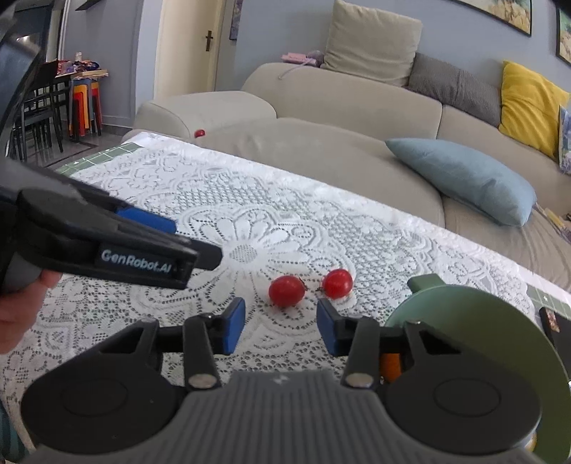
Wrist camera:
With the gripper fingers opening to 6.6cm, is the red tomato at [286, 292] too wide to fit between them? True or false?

False.

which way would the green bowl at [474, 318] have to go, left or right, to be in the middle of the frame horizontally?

Left.

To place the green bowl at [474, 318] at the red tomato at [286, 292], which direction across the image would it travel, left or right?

Left.

